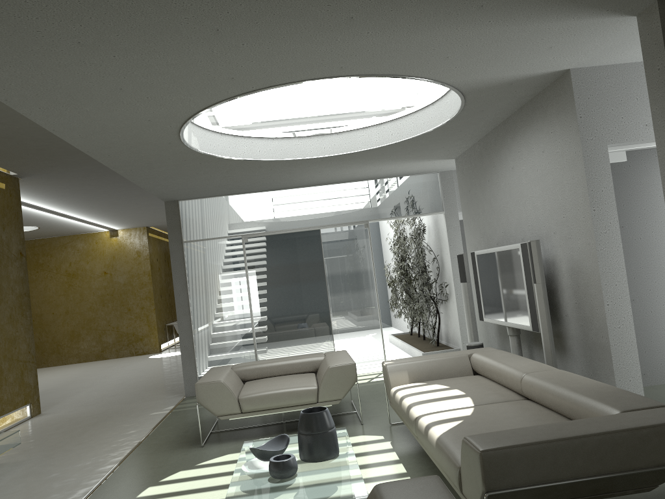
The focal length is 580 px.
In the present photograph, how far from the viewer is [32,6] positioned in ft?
8.27

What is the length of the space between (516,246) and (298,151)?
8.29 ft

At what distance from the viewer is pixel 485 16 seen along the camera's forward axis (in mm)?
3200

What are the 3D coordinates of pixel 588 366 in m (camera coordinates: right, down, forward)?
(2.03, 0.93, 4.57)

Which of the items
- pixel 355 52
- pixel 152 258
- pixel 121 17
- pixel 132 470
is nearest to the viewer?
pixel 121 17

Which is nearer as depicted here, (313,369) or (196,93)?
(196,93)

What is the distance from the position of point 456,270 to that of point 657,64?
5065 mm

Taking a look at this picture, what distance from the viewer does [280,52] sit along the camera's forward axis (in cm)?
336

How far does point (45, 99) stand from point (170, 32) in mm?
1233

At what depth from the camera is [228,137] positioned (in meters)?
5.83

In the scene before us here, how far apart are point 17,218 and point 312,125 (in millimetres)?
4635

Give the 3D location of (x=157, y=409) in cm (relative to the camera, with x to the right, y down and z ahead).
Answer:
(-220, 201, 725)

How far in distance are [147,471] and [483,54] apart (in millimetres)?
4040

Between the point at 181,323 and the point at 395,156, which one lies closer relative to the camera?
the point at 395,156

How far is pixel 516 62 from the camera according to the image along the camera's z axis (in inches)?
158

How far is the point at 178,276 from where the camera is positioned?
795cm

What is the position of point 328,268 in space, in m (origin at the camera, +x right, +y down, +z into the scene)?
(-0.06, 0.26, 8.05)

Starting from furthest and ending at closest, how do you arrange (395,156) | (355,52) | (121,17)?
1. (395,156)
2. (355,52)
3. (121,17)

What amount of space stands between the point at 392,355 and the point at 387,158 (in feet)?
12.6

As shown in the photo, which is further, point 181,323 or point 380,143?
point 181,323

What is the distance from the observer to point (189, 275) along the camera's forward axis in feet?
26.1

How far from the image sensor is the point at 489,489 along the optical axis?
2397mm

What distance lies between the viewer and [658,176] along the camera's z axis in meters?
4.47
